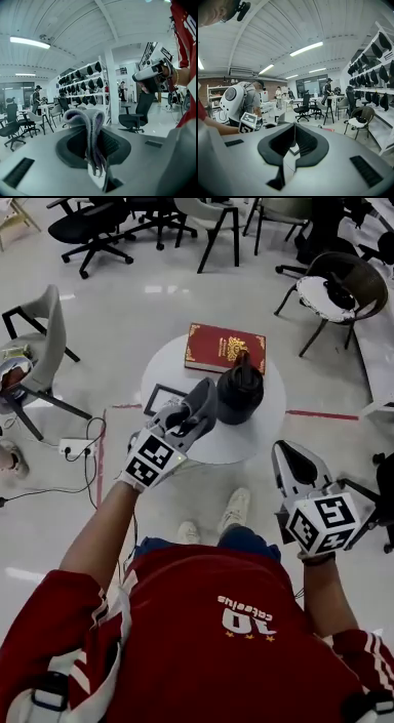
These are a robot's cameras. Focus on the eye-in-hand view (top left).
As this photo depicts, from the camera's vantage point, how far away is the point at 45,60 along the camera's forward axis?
1.817 metres

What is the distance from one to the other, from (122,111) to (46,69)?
4884mm

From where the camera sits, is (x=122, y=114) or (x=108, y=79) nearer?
(x=122, y=114)

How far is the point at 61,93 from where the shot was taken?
1518mm

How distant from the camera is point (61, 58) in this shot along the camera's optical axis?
2.084m

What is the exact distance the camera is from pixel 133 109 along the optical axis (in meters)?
2.434

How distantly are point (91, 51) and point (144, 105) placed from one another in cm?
254.8

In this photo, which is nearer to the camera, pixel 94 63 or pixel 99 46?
pixel 94 63

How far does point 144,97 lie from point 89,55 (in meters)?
2.398

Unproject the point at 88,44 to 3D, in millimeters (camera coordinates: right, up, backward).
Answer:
(-281, 2030, -1692)

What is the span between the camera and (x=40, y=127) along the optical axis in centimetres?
131.4

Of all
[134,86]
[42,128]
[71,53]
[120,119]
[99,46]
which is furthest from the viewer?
[134,86]

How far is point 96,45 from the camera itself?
178.8 centimetres

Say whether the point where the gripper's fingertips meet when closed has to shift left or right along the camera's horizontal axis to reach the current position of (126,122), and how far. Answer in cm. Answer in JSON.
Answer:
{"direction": "right", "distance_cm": 55.4}

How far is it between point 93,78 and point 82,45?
1.573 m

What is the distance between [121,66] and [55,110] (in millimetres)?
8870

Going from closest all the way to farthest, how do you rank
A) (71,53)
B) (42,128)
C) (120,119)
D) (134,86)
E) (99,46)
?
(120,119) → (42,128) → (99,46) → (71,53) → (134,86)

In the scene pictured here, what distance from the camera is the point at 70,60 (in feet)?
7.840

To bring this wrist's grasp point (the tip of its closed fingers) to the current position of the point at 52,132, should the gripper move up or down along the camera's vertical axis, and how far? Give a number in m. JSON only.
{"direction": "down", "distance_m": 1.022}

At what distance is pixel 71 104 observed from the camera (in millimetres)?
1943

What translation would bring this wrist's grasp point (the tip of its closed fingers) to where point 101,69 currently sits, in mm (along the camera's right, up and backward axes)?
(96, 754, -1208)

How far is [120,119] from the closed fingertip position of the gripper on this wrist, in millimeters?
1228

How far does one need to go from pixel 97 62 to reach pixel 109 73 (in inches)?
22.53

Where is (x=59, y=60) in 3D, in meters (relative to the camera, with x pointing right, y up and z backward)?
(-1.909, 1.909, -2.200)

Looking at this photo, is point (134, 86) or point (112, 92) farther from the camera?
point (134, 86)

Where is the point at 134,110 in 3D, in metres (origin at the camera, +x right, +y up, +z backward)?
(1.592, -0.541, -2.339)

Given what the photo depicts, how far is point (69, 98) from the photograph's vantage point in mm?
1956
